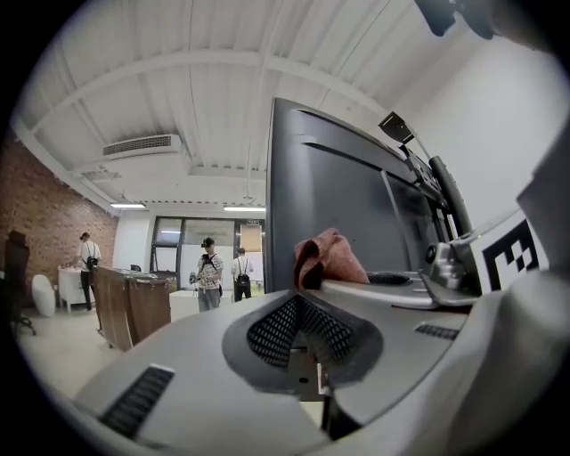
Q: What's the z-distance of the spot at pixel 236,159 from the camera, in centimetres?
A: around 203.1 centimetres
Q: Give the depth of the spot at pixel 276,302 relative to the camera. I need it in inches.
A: around 3.2 inches
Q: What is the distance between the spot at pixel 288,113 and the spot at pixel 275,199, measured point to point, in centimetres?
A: around 25.9 centimetres
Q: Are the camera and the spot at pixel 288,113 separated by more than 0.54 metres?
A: no
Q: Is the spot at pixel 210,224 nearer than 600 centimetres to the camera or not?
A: yes
